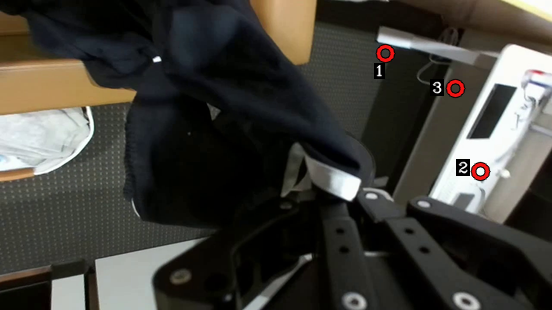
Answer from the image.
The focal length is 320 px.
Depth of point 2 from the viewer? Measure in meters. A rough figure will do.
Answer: 1.8
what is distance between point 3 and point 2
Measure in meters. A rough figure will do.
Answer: 0.8
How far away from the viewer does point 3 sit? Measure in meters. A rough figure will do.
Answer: 2.2
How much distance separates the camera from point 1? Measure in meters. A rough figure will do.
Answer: 2.1
